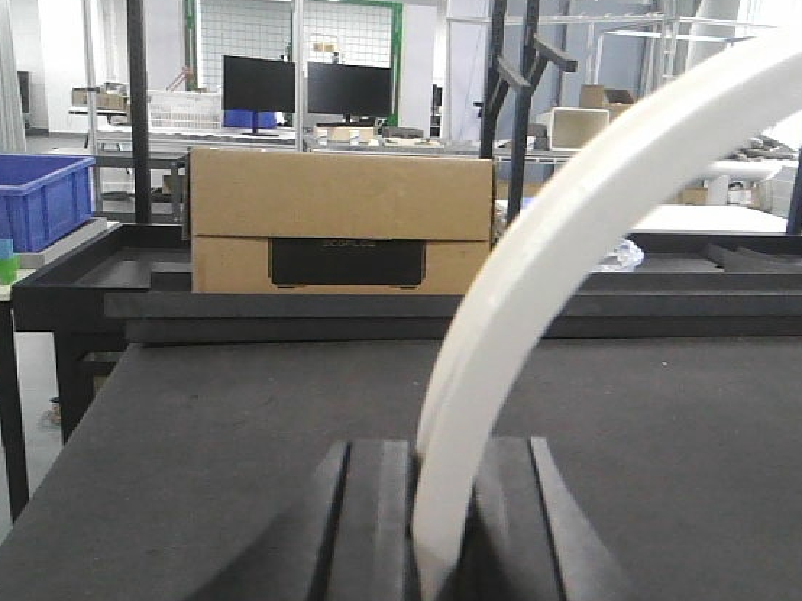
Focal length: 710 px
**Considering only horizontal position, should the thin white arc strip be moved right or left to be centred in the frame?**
left

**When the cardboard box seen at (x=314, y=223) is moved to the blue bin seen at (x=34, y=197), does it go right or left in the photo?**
left

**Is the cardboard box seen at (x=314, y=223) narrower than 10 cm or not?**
No

